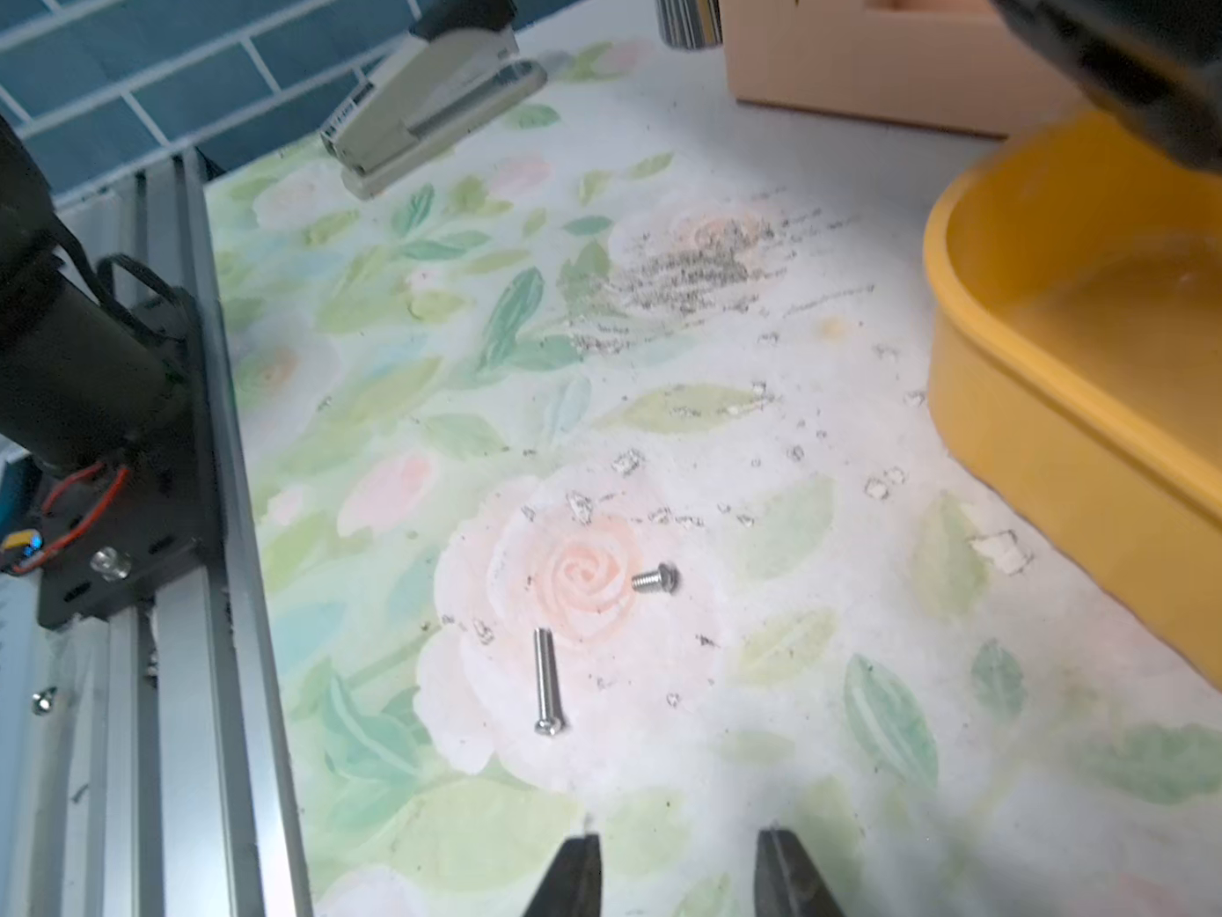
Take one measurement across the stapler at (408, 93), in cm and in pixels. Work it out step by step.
Actual size ≈ 14.4 cm
Endpoints: (324, 148), (513, 26)
Size in pixels = √((513 − 324)² + (148 − 26)²) = 225 px
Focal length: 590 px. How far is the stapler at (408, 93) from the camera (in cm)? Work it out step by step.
Depth = focal length × actual size / size in pixels = 590 × 14.4 / 225 = 37.8 cm
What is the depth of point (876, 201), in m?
0.284
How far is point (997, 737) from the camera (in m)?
0.162
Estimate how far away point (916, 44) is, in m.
0.275
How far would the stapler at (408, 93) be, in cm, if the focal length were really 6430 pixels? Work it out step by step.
Depth = focal length × actual size / size in pixels = 6430 × 14.4 / 225 = 411.5 cm
